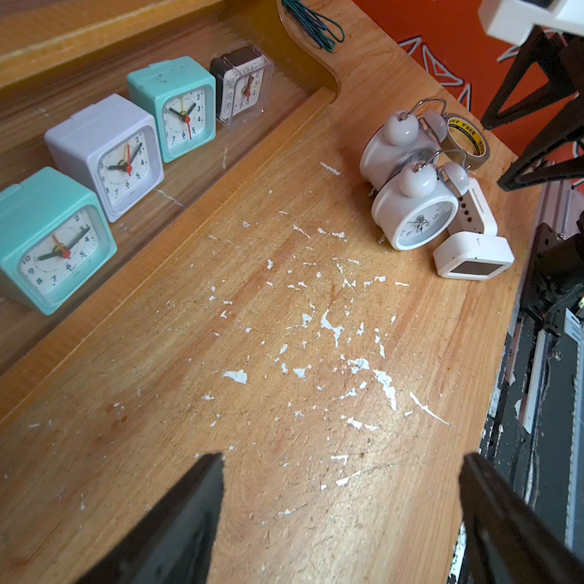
To be level with the teal clock at 35,240, the gripper must still advance 0.100 m.
The lateral correction needed for the teal clock at 35,240 is to the left.
Measured in the wrist cam image, the teal clock at 35,240's vertical distance from the end effector's aim line is 0.029 m up.
